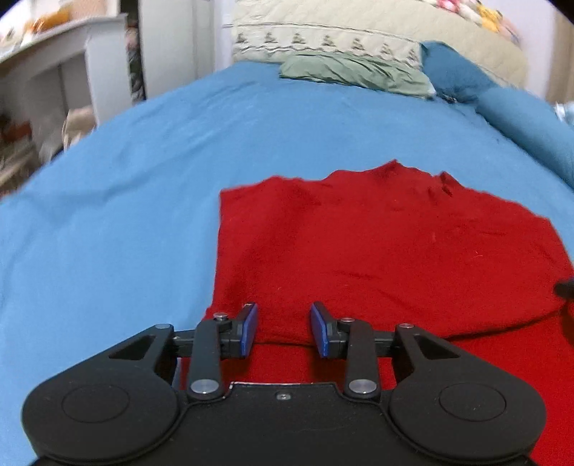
Let me know the depth of the pale quilted cover located at column 358, row 32.
~98.1 cm
Find a red garment. Give the pixel, then the depth in centimetres.
column 377, row 244, 19.6 cm
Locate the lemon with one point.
I don't see any lemon in this image.
